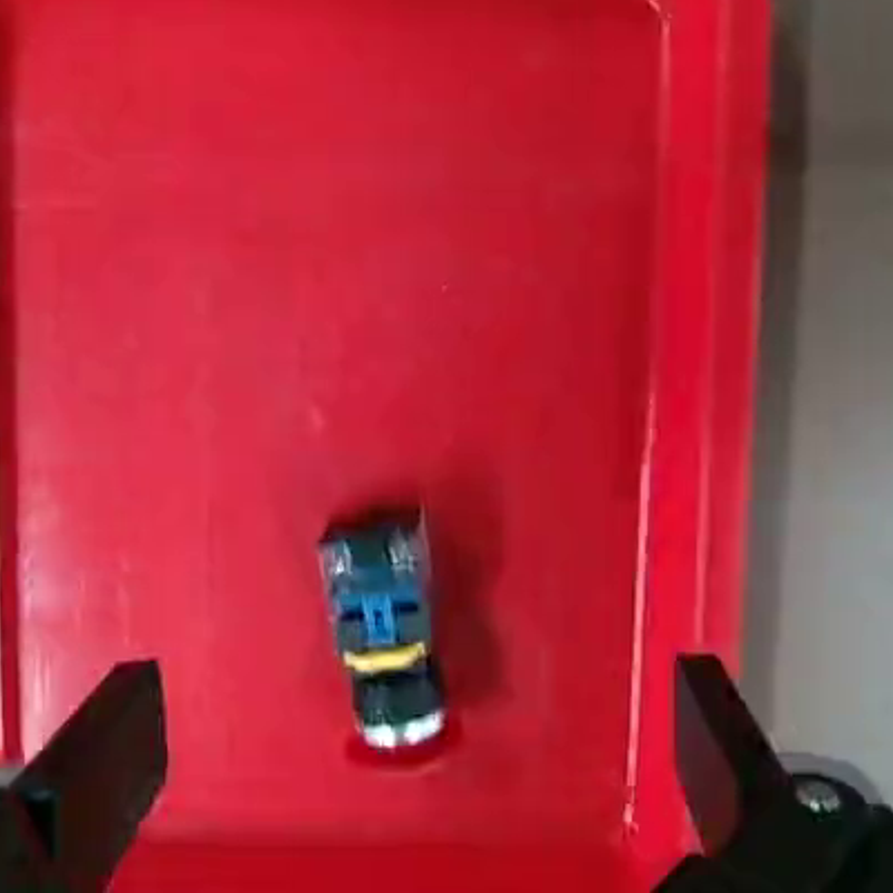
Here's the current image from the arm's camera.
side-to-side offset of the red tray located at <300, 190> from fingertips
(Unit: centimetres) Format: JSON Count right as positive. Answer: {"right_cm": -4.8}
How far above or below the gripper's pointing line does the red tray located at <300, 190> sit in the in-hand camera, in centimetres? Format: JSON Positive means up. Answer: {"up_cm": 9.5}
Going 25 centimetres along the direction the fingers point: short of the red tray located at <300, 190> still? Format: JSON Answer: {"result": false}
